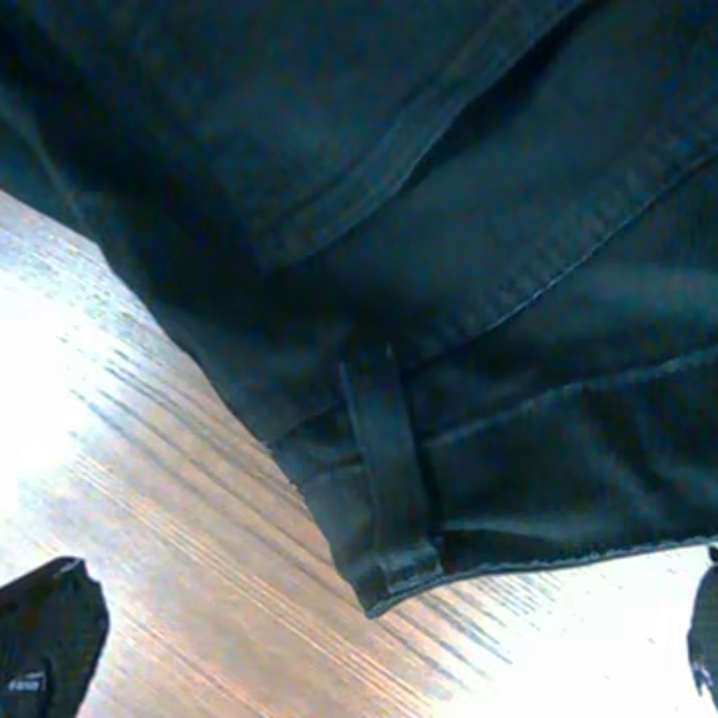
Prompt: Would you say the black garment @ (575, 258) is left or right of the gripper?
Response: Right

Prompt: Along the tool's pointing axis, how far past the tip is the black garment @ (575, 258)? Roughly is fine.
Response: 12 cm

